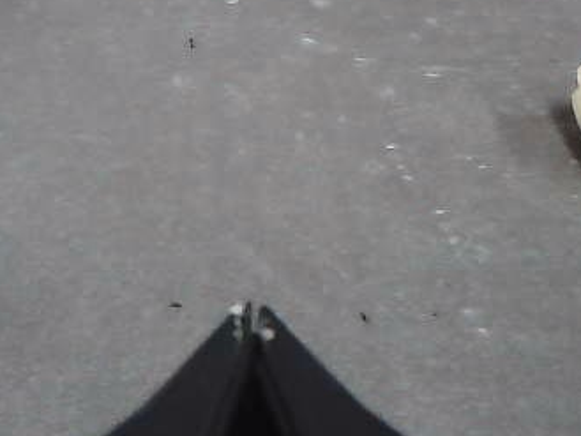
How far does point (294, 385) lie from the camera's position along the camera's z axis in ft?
0.34

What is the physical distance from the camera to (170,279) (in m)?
0.32

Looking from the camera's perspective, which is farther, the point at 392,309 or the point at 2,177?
the point at 2,177

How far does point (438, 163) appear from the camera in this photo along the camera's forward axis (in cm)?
41.3

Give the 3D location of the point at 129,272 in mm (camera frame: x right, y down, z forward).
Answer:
(-65, 22, 321)

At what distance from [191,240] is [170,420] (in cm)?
25.0

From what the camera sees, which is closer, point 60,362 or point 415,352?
point 60,362

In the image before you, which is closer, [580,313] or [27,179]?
[580,313]

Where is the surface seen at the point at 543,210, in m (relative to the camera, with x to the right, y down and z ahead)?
(0.119, -0.004, 0.386)

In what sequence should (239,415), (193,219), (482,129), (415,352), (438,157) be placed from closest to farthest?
(239,415), (415,352), (193,219), (438,157), (482,129)

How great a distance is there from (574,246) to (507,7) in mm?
292

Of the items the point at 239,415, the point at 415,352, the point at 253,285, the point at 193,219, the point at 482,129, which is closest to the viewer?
the point at 239,415

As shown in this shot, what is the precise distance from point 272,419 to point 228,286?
0.22 m

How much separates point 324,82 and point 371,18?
0.11 meters

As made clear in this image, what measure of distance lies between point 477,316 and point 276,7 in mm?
323

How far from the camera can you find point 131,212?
0.35 metres

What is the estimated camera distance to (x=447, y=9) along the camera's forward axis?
591 mm

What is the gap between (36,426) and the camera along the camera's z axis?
0.26m

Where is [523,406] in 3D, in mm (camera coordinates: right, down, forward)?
(80, 65, 285)

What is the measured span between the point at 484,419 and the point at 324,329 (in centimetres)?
6.4

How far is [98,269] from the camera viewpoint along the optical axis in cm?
32.1

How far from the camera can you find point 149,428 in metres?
0.09

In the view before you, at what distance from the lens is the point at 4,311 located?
0.975 feet
